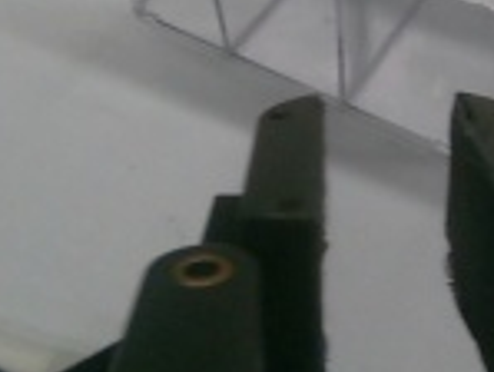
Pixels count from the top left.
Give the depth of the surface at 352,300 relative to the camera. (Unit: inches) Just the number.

7.2

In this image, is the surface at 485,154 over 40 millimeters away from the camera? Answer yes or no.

yes

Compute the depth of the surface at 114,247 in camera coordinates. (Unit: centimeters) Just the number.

19.8

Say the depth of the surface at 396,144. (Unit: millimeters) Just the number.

204

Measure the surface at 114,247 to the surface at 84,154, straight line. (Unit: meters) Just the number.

0.033

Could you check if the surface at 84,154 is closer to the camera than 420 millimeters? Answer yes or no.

yes

